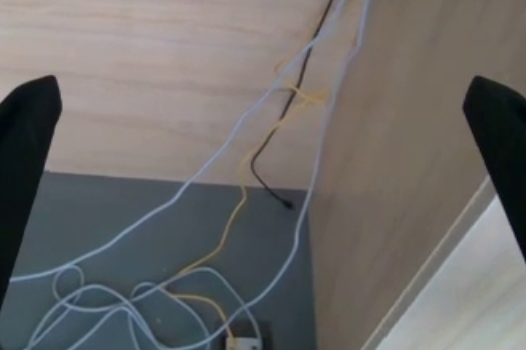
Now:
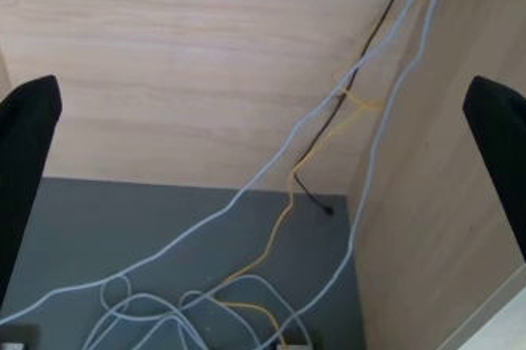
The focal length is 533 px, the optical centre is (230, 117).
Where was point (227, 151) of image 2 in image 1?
[184, 143]
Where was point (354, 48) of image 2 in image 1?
[300, 41]
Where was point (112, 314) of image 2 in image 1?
[63, 304]
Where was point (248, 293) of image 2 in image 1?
[201, 285]
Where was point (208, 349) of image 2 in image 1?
[156, 340]
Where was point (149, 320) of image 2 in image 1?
[99, 311]
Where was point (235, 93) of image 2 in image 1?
[187, 85]
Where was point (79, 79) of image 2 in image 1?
[32, 70]
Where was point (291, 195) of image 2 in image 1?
[244, 189]
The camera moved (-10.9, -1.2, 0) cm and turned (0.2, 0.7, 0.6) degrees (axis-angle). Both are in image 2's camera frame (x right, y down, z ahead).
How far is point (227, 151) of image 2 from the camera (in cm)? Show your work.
Match in image 1: (184, 143)
Lens distortion: small
Corrected for the turn = (184, 143) rotated by (-0.2, -0.7, -0.6) degrees = (178, 145)
Parallax in x = 178 - 227 = -49 px
Pixels from centre = 178 - 230 = -52 px
Depth = (focal length * move right - pixels from centre * move ahead) / parallax = (533 * (-10.9) - (-52) * 0) / (-49) = (-5809.7 - 0) / (-49) = -5809.7 / (-49) = 118.6 cm
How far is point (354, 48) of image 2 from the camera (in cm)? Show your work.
Match in image 1: (300, 41)
Lens distortion: small
Corrected for the turn = (300, 41) rotated by (-0.2, -0.7, -0.6) degrees = (293, 42)
Parallax in x = 293 - 354 = -61 px
Pixels from centre = 293 - 230 = 63 px
Depth = (focal length * move right - pixels from centre * move ahead) / parallax = (533 * (-10.9) - 63 * 0) / (-61) = (-5809.7 - 0) / (-61) = -5809.7 / (-61) = 95.2 cm
